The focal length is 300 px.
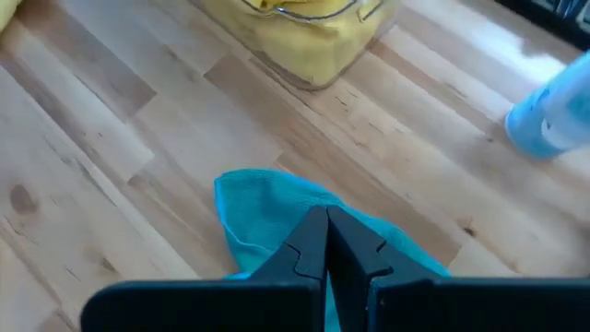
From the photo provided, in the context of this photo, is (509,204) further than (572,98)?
Yes

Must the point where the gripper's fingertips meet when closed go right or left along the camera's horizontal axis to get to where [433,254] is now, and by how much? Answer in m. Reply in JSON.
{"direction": "right", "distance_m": 0.101}

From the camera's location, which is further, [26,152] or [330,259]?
[26,152]

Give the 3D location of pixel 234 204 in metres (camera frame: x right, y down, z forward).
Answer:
(-0.058, 0.032, 0.261)

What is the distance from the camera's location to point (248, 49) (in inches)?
12.47

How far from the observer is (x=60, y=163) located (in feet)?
0.926

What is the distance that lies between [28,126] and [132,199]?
139 millimetres

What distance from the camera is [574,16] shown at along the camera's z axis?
29.6 centimetres

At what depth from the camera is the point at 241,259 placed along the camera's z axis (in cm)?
24.4

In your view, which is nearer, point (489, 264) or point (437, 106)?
point (489, 264)

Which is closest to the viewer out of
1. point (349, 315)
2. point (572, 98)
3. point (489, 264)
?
point (349, 315)

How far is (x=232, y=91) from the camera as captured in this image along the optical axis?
0.302 metres

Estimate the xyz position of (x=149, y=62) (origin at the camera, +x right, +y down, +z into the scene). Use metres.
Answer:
(-0.160, -0.111, 0.315)

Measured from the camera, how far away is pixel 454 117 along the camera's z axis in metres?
0.288

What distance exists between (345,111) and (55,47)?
12.62 inches

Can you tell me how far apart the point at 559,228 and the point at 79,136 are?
44.8 centimetres

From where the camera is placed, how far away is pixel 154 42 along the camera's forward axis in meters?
0.322

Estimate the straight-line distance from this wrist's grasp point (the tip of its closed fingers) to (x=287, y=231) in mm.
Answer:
145

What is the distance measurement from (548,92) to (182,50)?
33.8 cm

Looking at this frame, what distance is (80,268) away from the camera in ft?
0.830

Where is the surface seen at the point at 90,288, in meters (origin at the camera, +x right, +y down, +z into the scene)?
(-0.176, 0.101, 0.248)

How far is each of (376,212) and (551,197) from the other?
15.6 centimetres

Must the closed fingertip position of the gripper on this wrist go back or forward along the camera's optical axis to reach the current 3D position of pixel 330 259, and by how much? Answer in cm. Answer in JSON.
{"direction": "back", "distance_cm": 1.8}

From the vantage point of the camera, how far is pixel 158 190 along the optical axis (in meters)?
0.273

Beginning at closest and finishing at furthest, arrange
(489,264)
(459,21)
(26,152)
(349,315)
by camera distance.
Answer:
1. (349,315)
2. (489,264)
3. (26,152)
4. (459,21)

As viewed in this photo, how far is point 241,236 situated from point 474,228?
200mm

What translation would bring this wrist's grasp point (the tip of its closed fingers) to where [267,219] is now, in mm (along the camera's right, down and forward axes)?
(-39, 26, 146)
